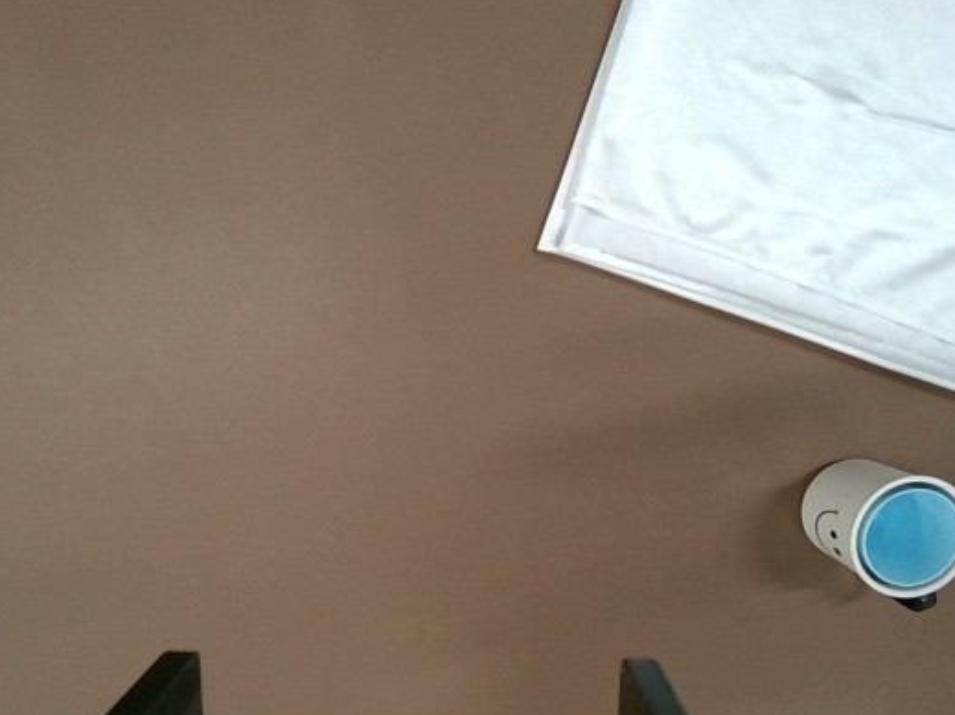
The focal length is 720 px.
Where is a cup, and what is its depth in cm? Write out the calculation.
Pixel: (898, 526)
Opposite edges: (867, 584), (904, 471)
Apparent size = sqrt((904 - 867)**2 + (584 - 471)**2) = 119 px
Physical size ~ 9.0 cm
Depth = focal length * physical size / apparent size = 720 * 9.0 / 119 = 54.5 cm
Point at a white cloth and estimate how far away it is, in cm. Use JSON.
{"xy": [805, 157], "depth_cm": 56.5}
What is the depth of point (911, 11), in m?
0.551
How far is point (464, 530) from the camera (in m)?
0.605
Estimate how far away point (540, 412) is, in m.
0.592
